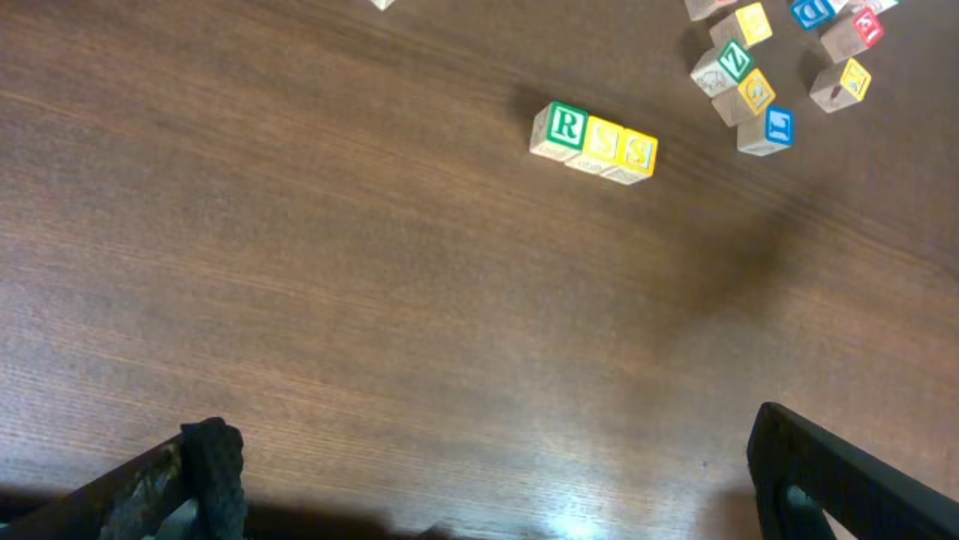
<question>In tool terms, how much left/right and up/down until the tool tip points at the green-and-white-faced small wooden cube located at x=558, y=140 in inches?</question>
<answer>Right: 2.2 inches and up: 0.1 inches</answer>
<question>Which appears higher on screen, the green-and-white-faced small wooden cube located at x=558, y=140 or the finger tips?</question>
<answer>The green-and-white-faced small wooden cube located at x=558, y=140</answer>
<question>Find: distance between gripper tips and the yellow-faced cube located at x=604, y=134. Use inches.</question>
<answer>12.2 inches</answer>
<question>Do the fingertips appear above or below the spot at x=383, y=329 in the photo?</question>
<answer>Below</answer>
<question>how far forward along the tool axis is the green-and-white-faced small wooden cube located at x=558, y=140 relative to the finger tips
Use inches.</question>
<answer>11.1 inches</answer>
